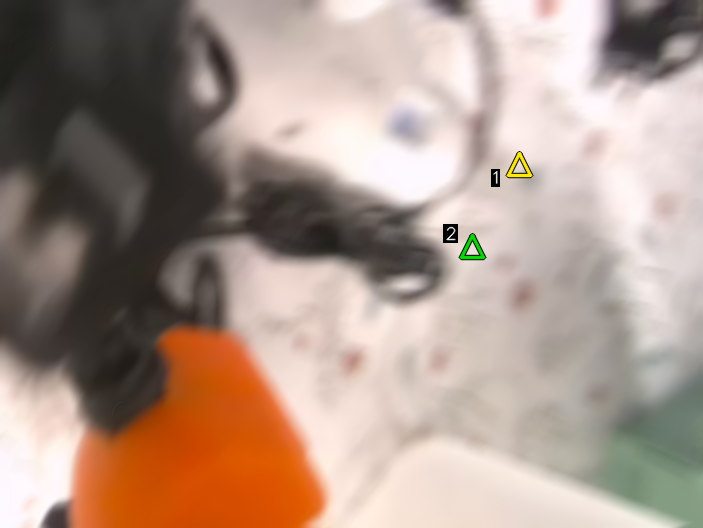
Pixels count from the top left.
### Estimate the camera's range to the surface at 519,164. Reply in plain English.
It's about 31.0 centimetres away.

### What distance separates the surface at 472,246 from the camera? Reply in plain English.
Approximately 30.1 centimetres.

